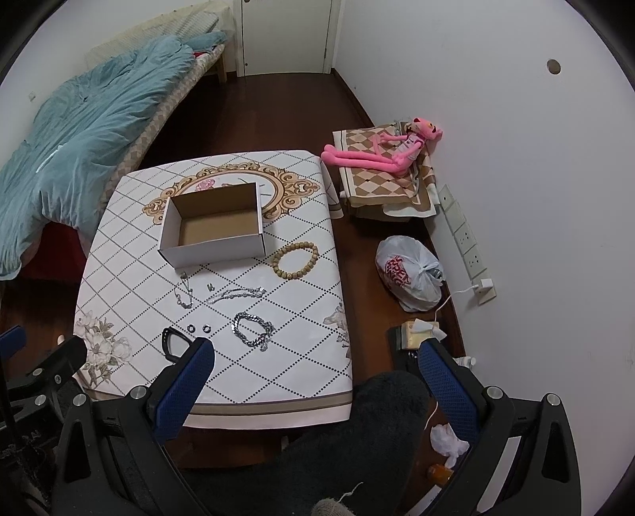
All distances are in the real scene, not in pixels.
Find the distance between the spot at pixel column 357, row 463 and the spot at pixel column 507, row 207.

~69.6 centimeters

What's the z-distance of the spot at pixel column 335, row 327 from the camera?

I'd estimate 38.5 centimeters.

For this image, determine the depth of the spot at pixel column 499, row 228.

It's roughly 55.6 centimeters from the lens.

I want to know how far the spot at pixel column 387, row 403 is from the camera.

I'd say 33.4 centimeters.

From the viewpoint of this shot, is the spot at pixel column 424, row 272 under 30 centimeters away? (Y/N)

N

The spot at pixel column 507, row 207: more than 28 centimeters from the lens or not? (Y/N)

Y

